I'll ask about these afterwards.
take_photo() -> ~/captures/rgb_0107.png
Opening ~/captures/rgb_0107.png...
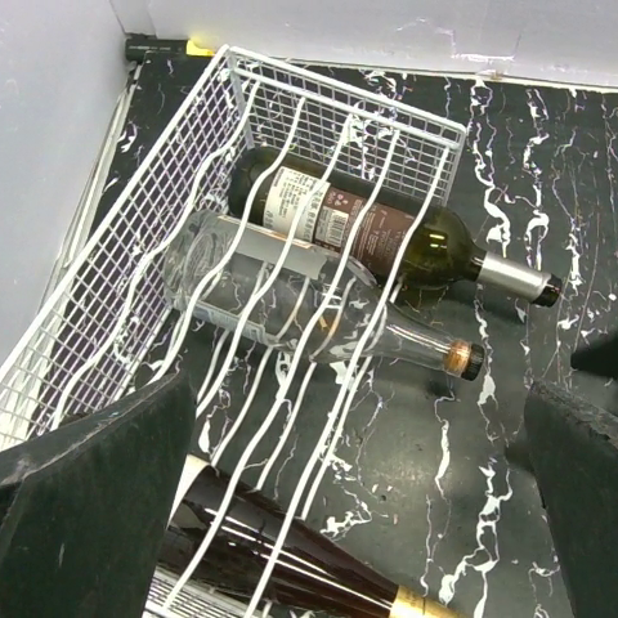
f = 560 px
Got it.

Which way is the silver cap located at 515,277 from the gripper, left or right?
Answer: right
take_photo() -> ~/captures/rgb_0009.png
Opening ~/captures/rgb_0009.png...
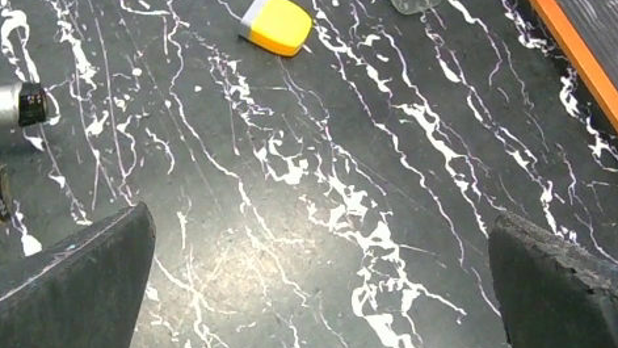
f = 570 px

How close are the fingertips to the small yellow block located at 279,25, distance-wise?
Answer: 347 mm
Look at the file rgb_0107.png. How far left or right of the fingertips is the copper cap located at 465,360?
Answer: 79 mm to the right
